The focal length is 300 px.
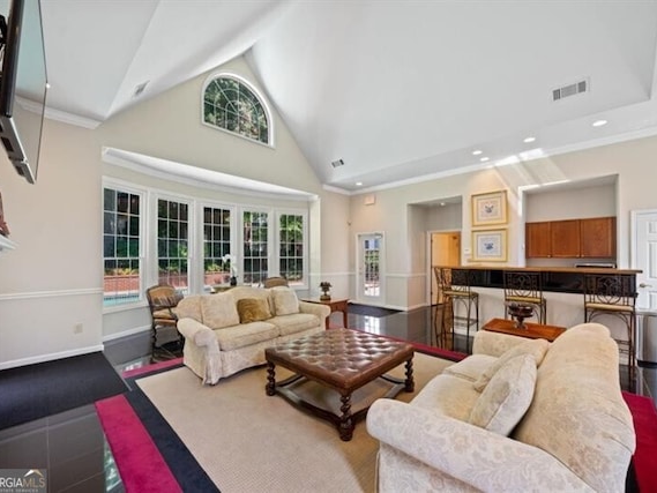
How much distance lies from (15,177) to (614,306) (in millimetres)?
7322

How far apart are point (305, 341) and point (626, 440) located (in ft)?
8.27

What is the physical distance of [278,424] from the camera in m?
2.39

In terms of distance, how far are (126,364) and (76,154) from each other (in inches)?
111

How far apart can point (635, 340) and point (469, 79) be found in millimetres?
4072

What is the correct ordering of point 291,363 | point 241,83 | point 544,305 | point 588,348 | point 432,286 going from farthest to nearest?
point 432,286
point 241,83
point 544,305
point 291,363
point 588,348

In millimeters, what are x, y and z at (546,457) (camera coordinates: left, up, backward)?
(-786, -759, -1030)

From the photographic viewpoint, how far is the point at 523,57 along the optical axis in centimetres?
371

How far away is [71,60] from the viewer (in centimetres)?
313

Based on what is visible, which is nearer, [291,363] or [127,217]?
[291,363]

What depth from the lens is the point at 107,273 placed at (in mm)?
4955

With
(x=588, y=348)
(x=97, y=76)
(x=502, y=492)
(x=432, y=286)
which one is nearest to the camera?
(x=502, y=492)

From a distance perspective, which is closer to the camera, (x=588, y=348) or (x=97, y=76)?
(x=588, y=348)

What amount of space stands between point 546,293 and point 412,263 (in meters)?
3.55

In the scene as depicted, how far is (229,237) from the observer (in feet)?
22.0

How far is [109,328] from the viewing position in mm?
4808

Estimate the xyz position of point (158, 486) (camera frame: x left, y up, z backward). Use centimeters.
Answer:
(98, -139, -179)

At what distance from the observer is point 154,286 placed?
498 centimetres

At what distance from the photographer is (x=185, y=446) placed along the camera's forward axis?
216cm

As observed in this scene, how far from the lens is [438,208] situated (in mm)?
7737

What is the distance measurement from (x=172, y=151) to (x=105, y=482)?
4561mm

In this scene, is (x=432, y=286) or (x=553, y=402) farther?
(x=432, y=286)

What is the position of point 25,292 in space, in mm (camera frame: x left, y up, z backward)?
(3637, -556, -3809)
